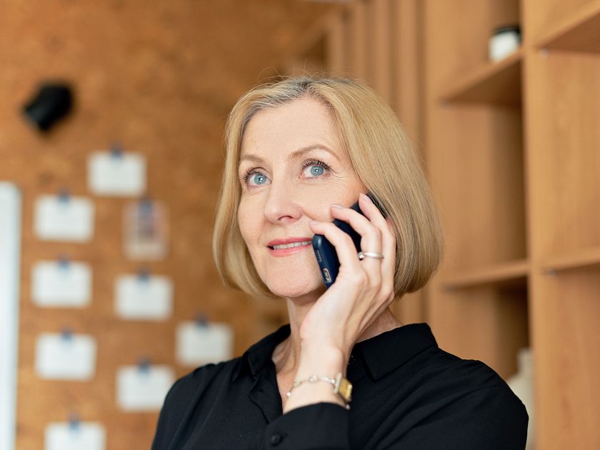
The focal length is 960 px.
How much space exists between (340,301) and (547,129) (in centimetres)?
97

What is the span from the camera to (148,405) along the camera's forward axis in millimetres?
3862

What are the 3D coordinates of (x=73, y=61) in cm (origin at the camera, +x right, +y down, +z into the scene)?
(-92, -67, 398)

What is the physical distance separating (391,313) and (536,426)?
2.29ft

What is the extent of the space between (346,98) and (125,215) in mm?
2609

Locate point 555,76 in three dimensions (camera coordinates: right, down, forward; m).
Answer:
(0.56, -0.33, 2.08)

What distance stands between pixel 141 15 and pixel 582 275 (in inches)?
102

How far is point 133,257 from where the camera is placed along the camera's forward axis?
395cm

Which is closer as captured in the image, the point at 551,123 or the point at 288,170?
the point at 288,170

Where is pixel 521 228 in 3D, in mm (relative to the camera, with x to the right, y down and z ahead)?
(605, 11, 2598)

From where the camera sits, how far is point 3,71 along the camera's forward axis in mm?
3913

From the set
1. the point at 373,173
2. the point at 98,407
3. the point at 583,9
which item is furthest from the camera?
the point at 98,407

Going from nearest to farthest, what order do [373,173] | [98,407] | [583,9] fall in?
[373,173] → [583,9] → [98,407]

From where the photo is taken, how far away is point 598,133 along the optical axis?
2079 mm

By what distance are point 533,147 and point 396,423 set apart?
97 centimetres

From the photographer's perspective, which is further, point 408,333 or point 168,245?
point 168,245

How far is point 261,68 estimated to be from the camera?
4.22 metres

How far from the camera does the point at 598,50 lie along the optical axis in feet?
6.72

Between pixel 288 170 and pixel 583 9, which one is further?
pixel 583 9

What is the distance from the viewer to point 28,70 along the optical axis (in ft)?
12.9

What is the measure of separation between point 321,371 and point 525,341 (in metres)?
1.49

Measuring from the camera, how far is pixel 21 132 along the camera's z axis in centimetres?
390

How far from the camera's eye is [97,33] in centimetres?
401
